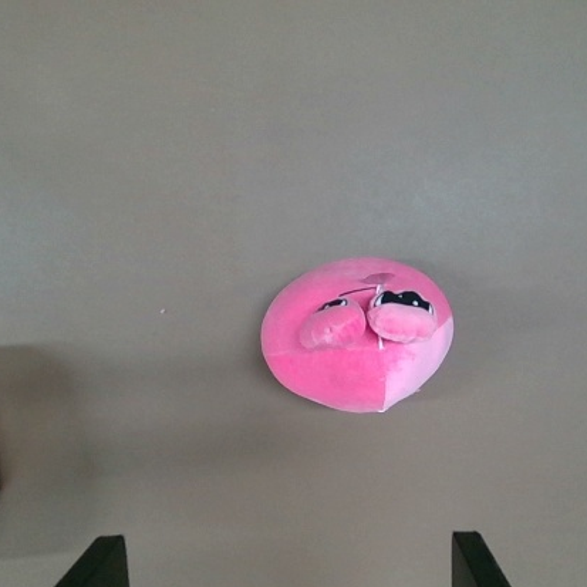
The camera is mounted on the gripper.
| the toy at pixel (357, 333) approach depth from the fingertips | 277 mm |
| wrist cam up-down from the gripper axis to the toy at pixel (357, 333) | 36 mm up |
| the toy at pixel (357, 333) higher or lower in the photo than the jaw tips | higher |
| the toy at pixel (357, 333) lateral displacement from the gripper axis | 37 mm right |
